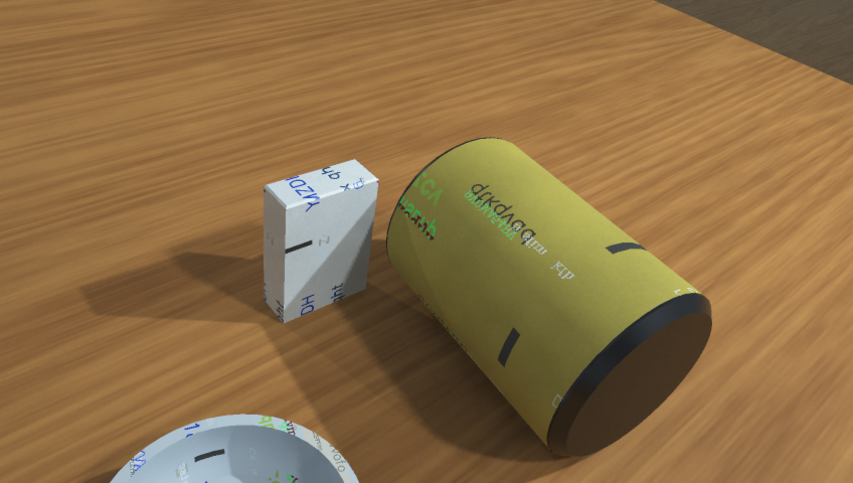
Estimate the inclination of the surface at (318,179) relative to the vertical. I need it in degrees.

90

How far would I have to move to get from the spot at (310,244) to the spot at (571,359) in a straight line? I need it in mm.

109

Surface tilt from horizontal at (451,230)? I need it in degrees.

53

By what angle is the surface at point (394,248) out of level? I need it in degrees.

86

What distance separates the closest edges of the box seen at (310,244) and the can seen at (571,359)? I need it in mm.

7

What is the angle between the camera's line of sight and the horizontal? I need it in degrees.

38

